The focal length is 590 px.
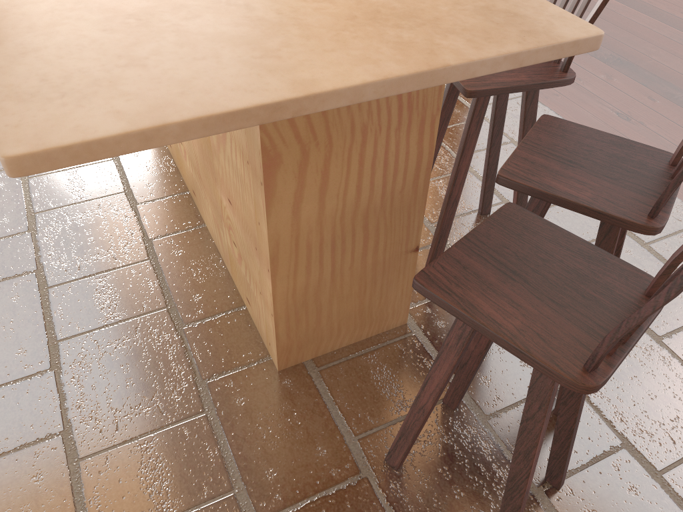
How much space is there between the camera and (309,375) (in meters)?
2.11

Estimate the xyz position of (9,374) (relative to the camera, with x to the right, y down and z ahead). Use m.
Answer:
(-1.17, 0.42, 2.08)

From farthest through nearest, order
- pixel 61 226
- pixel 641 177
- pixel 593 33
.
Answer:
pixel 61 226 > pixel 641 177 > pixel 593 33

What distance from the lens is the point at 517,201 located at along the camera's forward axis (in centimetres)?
239

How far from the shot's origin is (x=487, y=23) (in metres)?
1.28

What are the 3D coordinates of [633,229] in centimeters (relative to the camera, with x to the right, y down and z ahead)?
(71, -7, 144)

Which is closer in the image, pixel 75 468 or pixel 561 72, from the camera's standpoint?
pixel 75 468

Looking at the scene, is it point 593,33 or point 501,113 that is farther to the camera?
point 501,113

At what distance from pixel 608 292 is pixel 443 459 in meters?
0.88

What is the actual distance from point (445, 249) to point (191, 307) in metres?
1.11

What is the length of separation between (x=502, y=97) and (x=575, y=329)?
137 cm

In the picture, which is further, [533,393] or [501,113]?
[501,113]

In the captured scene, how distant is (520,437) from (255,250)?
0.96 metres

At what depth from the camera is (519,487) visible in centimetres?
147

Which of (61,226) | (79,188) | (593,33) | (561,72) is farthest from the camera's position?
(79,188)

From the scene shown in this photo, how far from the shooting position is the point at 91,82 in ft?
3.41

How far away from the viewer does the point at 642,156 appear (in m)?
1.65

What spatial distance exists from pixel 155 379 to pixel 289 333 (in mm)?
512

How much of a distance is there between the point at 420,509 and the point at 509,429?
1.40 ft

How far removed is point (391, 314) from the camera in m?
2.21

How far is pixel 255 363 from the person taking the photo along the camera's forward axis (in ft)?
7.02

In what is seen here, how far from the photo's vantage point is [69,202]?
2.78 m

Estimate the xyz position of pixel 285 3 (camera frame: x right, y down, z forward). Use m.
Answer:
(-0.13, -0.57, 1.33)
